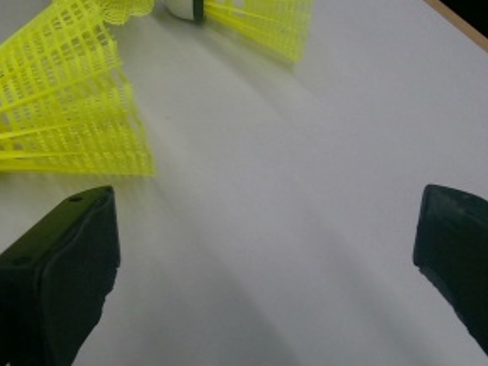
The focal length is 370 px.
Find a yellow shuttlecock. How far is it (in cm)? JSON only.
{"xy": [258, 5], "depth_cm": 18.7}
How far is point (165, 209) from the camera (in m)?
0.139
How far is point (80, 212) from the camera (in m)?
0.078
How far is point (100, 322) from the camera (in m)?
0.110
